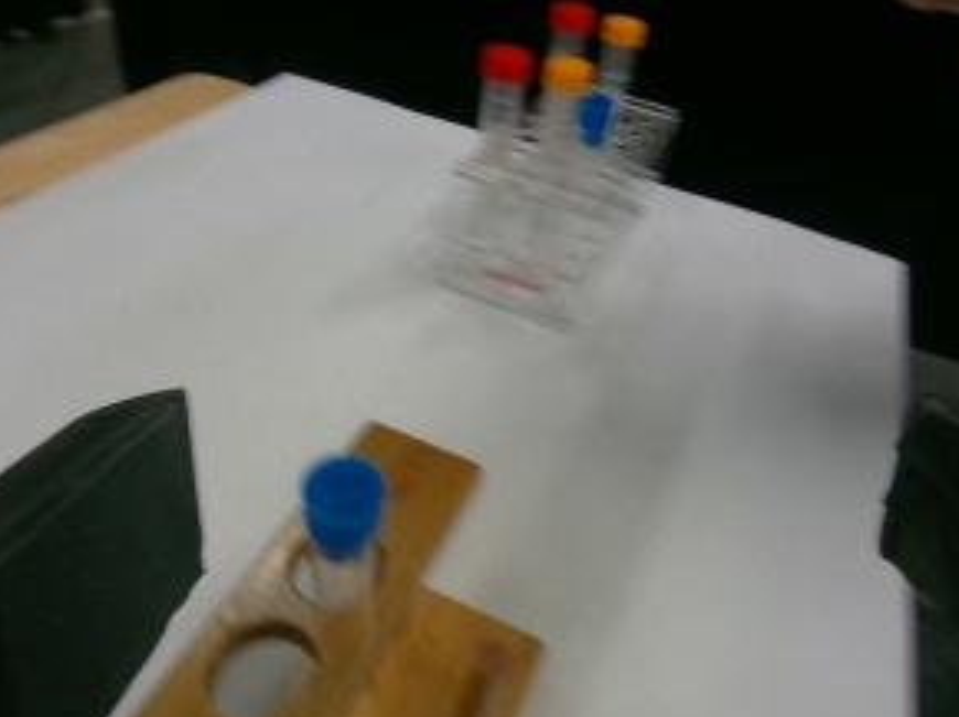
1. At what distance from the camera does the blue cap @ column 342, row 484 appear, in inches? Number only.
5.5
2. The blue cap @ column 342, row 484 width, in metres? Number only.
0.014
